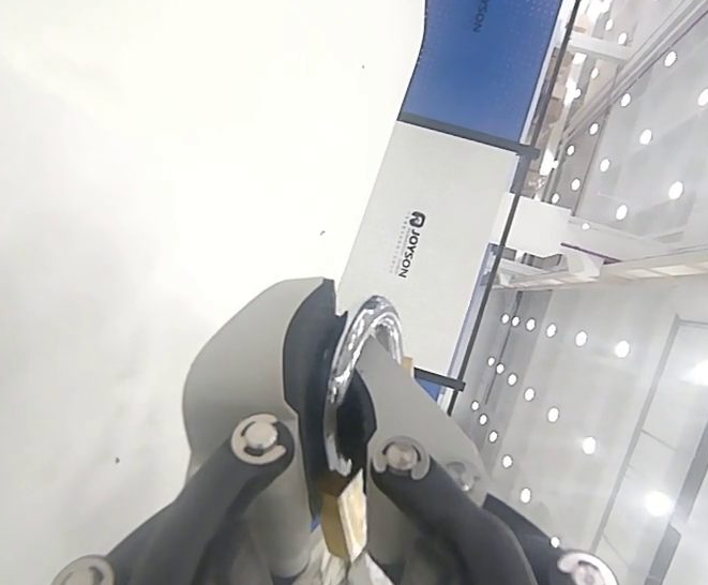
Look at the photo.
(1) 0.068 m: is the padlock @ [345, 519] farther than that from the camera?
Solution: Yes
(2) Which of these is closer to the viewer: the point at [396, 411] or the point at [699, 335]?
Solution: point at [396, 411]
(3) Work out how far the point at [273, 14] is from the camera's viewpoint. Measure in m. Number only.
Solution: 0.21
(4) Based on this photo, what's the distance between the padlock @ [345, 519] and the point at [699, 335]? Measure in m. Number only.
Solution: 5.55
